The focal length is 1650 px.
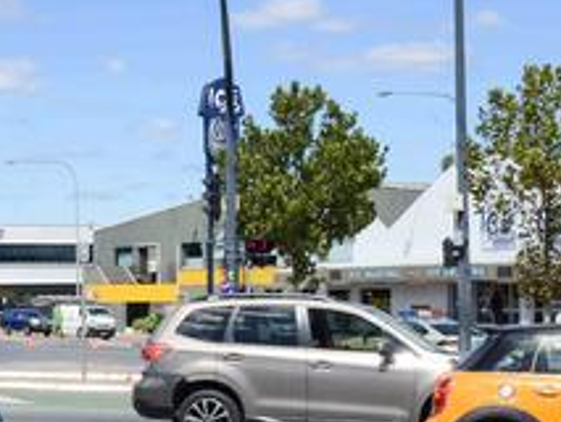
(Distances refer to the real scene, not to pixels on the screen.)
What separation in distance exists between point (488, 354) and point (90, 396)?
15.2m

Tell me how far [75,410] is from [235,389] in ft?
25.7

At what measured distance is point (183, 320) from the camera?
58.0ft

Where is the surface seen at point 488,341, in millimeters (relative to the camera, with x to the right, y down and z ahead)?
(1739, 1101, 14213)

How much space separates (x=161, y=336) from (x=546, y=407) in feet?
17.3

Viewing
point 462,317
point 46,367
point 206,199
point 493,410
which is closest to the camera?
point 493,410

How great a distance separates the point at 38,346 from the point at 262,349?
166 feet

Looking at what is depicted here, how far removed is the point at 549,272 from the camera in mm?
49574

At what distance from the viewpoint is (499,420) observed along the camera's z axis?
1384 centimetres

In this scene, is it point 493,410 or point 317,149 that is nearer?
point 493,410

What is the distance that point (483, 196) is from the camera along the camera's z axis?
51.0m

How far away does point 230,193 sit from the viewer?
30984 millimetres

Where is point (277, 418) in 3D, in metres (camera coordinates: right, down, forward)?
(-0.03, 2.12, 17.06)

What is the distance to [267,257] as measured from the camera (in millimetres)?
33900

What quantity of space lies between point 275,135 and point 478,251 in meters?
12.0

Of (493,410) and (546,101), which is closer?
(493,410)

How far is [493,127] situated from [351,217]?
20404 mm

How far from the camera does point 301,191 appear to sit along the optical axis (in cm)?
6833

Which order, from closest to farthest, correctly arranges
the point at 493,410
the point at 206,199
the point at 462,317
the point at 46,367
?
the point at 493,410 → the point at 462,317 → the point at 206,199 → the point at 46,367

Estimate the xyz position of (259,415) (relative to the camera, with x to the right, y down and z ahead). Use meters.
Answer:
(-0.22, 2.11, 17.15)

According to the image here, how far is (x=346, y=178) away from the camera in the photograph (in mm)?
68738

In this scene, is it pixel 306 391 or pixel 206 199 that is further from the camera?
pixel 206 199

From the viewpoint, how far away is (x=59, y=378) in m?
33.4
